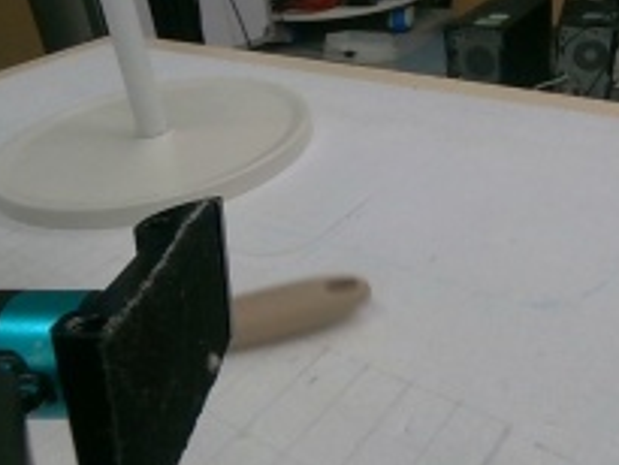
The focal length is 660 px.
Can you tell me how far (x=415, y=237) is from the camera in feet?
1.034

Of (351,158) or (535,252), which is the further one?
(351,158)

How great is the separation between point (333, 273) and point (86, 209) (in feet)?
0.495

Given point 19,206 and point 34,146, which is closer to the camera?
point 19,206

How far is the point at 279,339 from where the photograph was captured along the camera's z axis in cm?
26.7

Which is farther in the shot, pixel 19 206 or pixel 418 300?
pixel 19 206

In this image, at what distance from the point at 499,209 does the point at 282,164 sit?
13.7 centimetres

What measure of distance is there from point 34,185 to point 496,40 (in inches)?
56.30

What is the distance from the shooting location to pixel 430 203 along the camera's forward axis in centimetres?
33.9

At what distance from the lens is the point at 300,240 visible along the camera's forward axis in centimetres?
33.0

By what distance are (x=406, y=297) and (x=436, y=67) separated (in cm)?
234.8

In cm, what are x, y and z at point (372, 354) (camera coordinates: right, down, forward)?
(2.5, 4.7, 25.1)

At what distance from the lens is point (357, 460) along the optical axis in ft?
0.694

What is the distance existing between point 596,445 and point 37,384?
7.08 inches

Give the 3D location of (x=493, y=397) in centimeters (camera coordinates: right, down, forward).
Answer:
(6.4, 5.7, 22.3)

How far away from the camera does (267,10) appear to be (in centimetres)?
271.3

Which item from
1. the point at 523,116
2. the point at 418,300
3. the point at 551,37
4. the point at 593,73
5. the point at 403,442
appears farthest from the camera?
the point at 551,37

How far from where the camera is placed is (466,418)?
217mm

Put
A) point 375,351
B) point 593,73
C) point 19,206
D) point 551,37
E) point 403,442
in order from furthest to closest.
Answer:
point 551,37 → point 593,73 → point 19,206 → point 375,351 → point 403,442

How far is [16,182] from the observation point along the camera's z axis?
410 mm

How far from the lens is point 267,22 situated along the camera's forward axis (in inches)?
107.45

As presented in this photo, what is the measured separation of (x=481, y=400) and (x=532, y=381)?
0.020 metres

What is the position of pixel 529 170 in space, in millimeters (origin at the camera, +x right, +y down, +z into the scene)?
(123, -34, 354)
